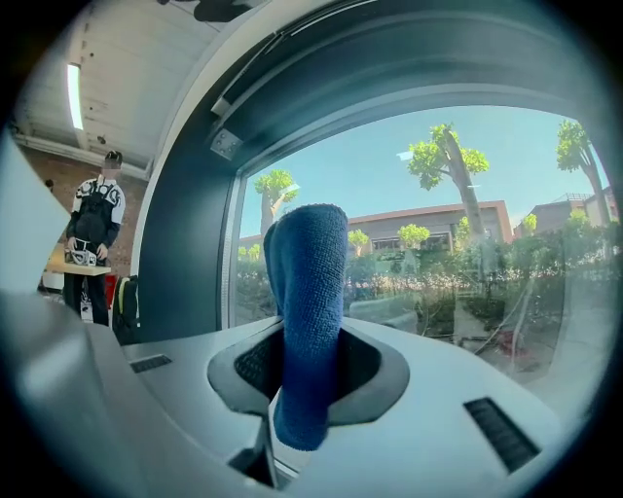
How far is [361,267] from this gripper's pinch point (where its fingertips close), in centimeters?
7.8

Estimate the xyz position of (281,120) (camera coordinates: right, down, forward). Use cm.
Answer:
(-4.3, -17.8, 16.7)

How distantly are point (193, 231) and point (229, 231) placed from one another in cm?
6.0

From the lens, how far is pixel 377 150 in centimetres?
14.2

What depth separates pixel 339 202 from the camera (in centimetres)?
16.4

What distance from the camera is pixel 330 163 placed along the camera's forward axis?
171 millimetres

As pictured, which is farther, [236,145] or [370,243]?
[236,145]

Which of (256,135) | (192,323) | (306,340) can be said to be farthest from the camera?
(256,135)

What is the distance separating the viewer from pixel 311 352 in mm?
68

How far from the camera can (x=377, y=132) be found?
0.141 m

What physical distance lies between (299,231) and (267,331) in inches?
2.47

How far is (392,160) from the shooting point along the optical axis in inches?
5.31

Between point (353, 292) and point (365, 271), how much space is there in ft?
0.083

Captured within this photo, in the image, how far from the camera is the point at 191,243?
175 millimetres

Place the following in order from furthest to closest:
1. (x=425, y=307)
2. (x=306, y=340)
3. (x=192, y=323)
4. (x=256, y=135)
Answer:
1. (x=256, y=135)
2. (x=192, y=323)
3. (x=425, y=307)
4. (x=306, y=340)

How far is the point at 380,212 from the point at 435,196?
59 mm

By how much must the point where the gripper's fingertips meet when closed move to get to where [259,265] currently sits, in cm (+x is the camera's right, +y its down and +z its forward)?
(-7.1, -2.5, 10.2)

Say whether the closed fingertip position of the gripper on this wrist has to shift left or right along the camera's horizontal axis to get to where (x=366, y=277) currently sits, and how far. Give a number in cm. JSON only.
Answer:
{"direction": "right", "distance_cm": 6.3}

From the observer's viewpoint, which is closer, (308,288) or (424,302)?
(308,288)

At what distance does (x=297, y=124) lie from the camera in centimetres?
16.6

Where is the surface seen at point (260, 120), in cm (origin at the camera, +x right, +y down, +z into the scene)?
(-7.6, -18.5, 17.0)

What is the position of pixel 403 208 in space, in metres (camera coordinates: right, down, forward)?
(0.091, -0.038, 0.131)

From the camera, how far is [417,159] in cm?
12.3

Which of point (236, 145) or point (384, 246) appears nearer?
point (384, 246)

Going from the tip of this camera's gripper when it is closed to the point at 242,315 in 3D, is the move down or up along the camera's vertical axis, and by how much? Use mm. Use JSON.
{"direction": "down", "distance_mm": 58}

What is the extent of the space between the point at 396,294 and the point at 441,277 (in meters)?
0.047

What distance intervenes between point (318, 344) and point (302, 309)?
0.069 ft
